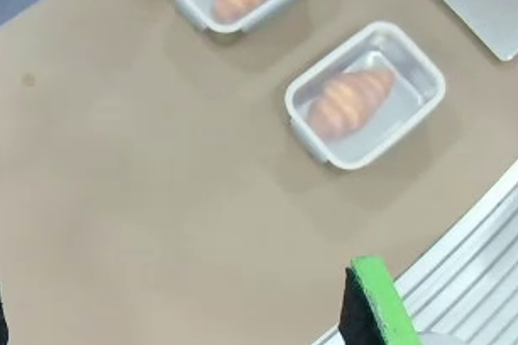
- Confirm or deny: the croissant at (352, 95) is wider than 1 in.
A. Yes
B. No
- A.
